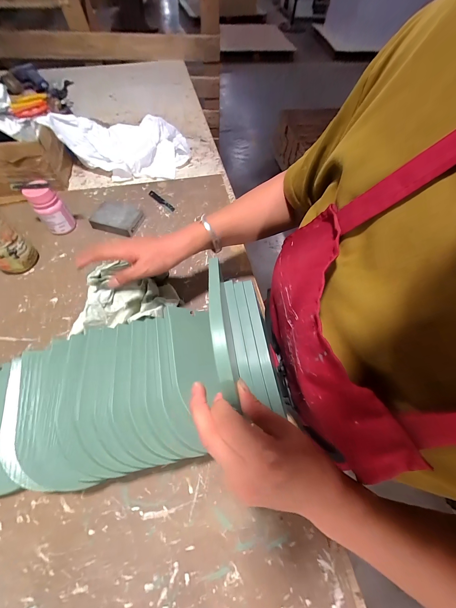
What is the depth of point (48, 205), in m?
0.50
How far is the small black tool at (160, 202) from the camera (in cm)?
62.2
